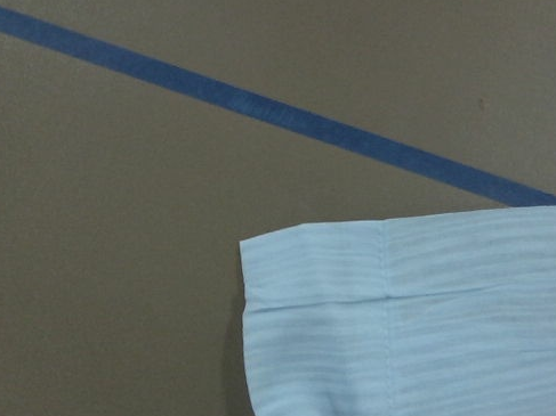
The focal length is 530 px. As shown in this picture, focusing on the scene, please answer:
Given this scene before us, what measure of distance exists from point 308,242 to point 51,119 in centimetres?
9.9

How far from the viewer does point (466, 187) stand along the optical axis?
0.191 m

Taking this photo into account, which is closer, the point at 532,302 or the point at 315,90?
the point at 532,302

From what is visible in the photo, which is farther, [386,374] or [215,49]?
[215,49]

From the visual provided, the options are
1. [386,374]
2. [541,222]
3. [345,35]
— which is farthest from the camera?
[345,35]

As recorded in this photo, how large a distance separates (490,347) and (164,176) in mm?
122

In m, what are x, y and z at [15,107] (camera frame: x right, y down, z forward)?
(-0.091, -0.035, 0.186)

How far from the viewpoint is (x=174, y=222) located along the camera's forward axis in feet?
0.583

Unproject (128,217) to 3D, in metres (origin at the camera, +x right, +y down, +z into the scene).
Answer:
(-0.050, 0.003, 0.177)

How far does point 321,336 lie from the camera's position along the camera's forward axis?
168 mm

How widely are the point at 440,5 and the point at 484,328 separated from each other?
12.9 centimetres

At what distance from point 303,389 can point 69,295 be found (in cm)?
7.9

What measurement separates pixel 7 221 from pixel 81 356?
0.051m

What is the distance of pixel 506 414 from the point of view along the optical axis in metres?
0.165

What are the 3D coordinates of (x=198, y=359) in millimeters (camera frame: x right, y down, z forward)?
(-25, 47, 164)

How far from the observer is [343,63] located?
204mm

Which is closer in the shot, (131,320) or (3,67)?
(131,320)

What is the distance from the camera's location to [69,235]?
6.83 inches

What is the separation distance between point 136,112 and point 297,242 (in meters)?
0.074

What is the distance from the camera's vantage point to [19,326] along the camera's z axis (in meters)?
0.163

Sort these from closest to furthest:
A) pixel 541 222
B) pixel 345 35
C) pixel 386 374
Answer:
pixel 386 374 < pixel 541 222 < pixel 345 35

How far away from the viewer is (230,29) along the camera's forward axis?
204mm

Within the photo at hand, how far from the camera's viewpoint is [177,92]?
0.636ft
